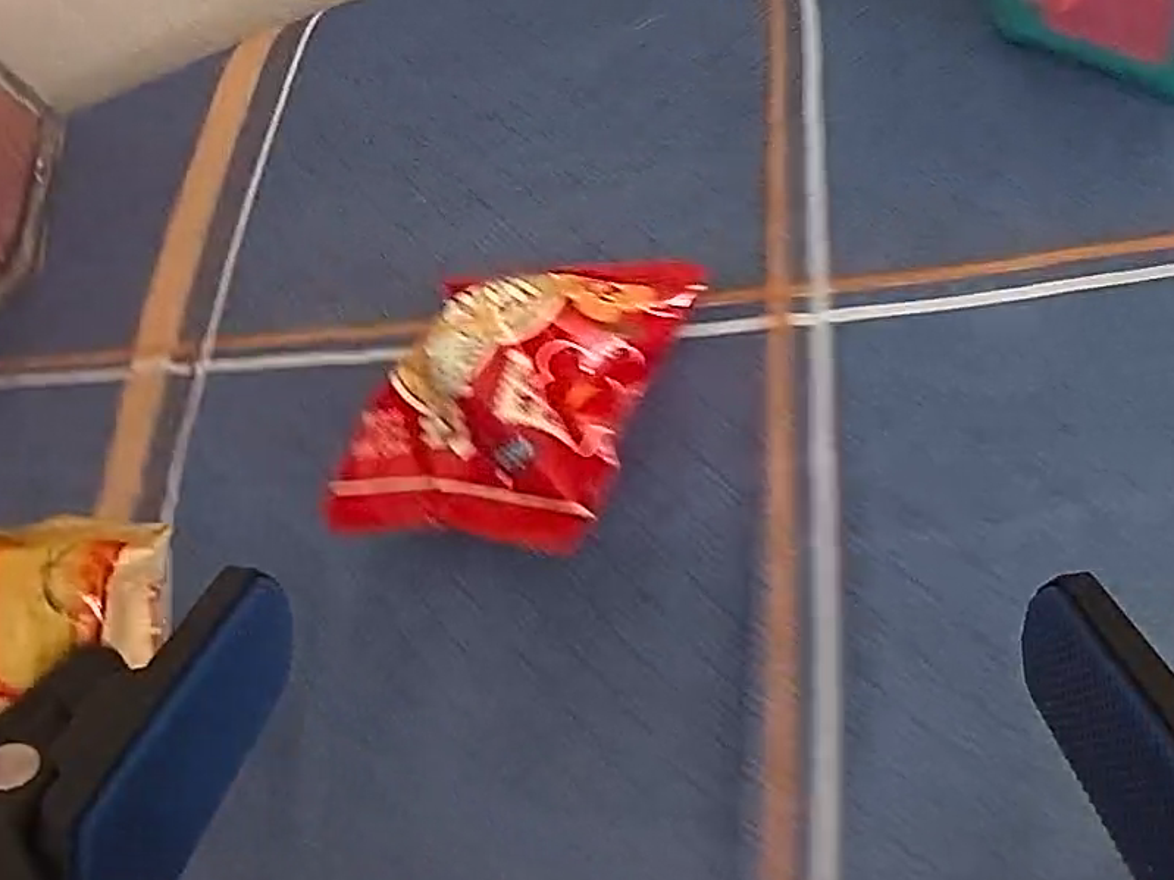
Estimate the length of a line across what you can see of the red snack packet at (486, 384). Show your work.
True size ≈ 4.9 cm
Endpoints: (412, 349), (616, 445)
Size in the image = √((616 − 412)² + (445 − 349)²) = 225 px
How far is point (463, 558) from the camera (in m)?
0.214
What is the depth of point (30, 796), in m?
0.057
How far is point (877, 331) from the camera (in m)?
0.201
